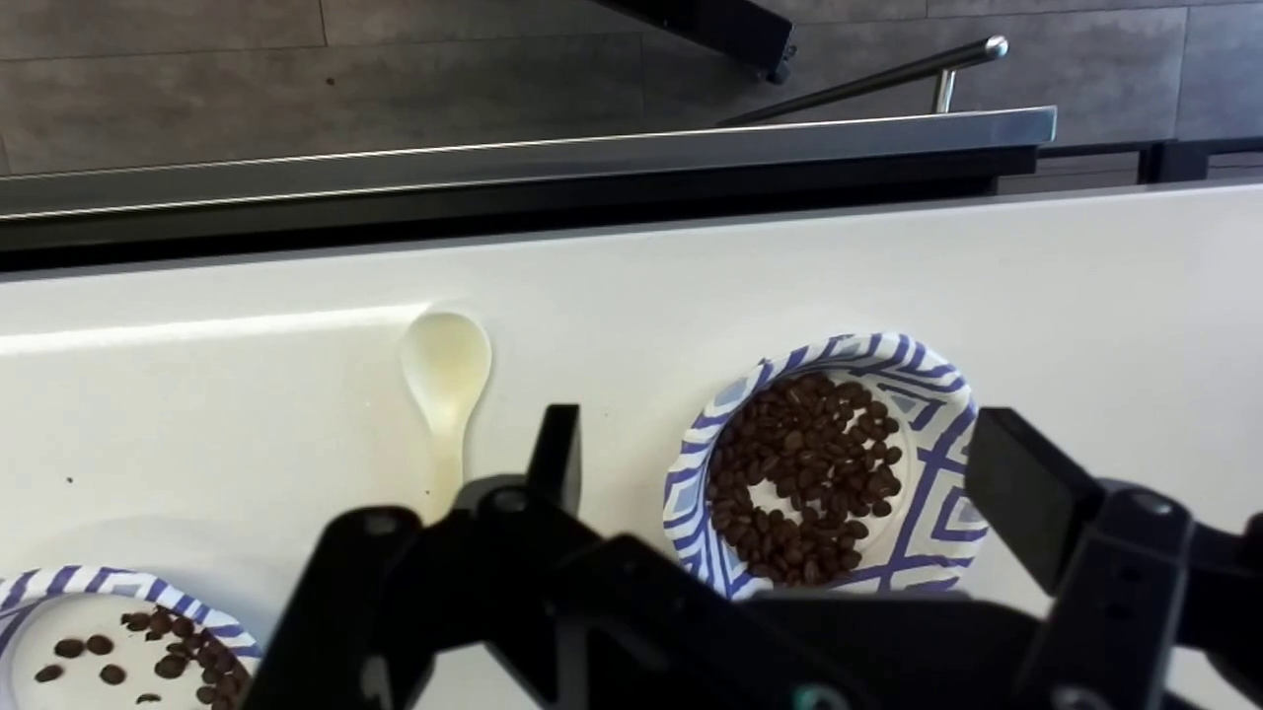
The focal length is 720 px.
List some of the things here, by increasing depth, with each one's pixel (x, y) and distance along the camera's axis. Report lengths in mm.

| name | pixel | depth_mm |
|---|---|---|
| white plastic spoon | [445, 358] | 309 |
| blue patterned paper bowl | [38, 607] | 312 |
| brown chocolate chip | [171, 667] | 327 |
| blue patterned paper bowl | [932, 533] | 342 |

